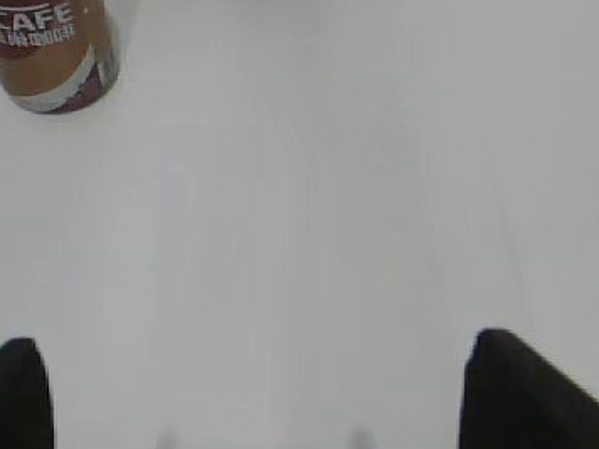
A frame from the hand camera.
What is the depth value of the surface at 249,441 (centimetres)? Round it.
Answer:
27 cm
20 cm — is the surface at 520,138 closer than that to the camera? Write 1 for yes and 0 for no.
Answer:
0
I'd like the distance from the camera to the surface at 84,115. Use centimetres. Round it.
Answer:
36 cm
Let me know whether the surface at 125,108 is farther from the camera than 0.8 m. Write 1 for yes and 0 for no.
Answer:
0
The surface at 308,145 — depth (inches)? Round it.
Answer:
14 in
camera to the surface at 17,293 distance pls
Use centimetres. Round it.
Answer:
31 cm
